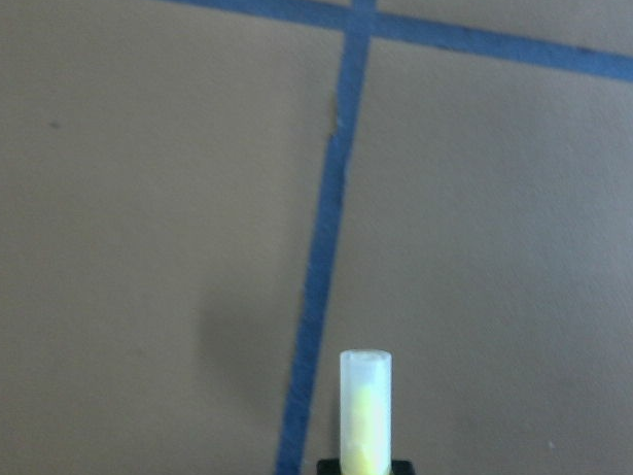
[request] What is the Euclidean distance between the surface at [247, 370] and the yellow pen seen at [364, 414]? I need it in millimeters.
[reply] approx. 61 mm
[request] If I'm looking through this camera, how far away is the yellow pen seen at [364, 414]? I need it in millimeters.
[reply] approx. 136 mm
[request] What's the camera's distance to the surface at [313, 418]? I need it in millimeters.
[reply] approx. 181 mm
[request] How far off is the surface at [262, 41] from whoever took this picture? I need it in millimeters.
[reply] approx. 187 mm
[request] The surface at [344, 455] and the surface at [247, 370]: which of them is farther from the lens?
[reply] the surface at [247, 370]
[request] What depth would a depth sensor at the camera report for the surface at [605, 141]? I need it in millimeters.
[reply] approx. 184 mm
[request] What is the true 3D distance from the surface at [67, 461] to the surface at [262, 41]? I need it in millimeters.
[reply] approx. 178 mm
